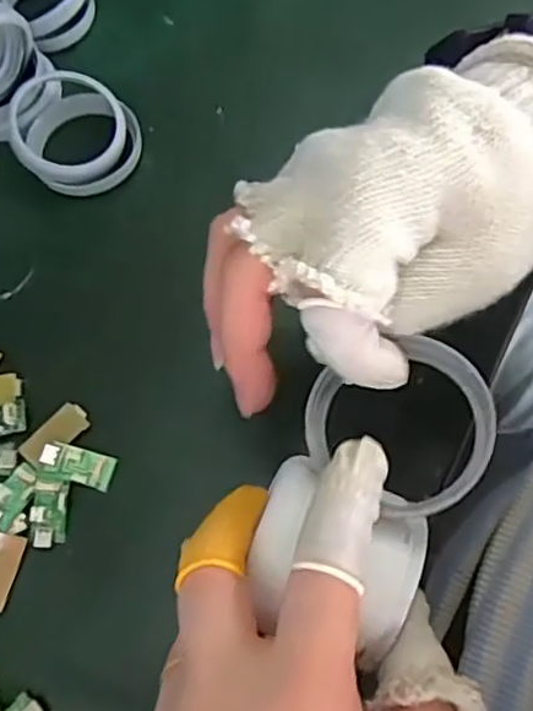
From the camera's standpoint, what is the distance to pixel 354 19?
41.4cm

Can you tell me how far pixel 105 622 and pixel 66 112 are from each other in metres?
0.263

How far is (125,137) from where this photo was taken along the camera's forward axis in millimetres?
391

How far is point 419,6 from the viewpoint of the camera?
0.413 metres

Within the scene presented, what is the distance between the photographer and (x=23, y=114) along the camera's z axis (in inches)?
15.16

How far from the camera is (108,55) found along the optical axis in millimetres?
412

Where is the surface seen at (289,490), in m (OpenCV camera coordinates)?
(0.008, 0.044, 0.238)

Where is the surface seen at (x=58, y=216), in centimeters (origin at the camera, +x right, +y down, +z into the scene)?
(-11.0, -7.4, 38.1)

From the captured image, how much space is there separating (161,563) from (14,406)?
10.1 centimetres

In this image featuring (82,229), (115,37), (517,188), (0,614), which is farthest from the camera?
(115,37)

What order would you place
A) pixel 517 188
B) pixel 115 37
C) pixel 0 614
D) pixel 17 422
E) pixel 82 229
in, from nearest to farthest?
pixel 517 188 → pixel 0 614 → pixel 17 422 → pixel 82 229 → pixel 115 37

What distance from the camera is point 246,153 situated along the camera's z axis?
1.276 ft

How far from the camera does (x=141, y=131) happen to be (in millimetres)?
391

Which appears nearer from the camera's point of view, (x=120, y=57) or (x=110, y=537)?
(x=110, y=537)

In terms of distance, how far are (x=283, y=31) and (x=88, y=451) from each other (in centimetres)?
26.2

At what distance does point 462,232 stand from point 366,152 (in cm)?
3.8

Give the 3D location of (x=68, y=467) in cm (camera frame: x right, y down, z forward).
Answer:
(-8.9, 5.0, 32.8)

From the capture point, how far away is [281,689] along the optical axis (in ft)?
0.594

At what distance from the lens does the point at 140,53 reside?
0.410 meters

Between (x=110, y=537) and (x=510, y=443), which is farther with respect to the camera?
(x=510, y=443)

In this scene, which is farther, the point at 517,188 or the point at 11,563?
the point at 11,563

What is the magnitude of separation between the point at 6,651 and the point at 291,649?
170mm

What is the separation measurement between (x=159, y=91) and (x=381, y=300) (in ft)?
0.822
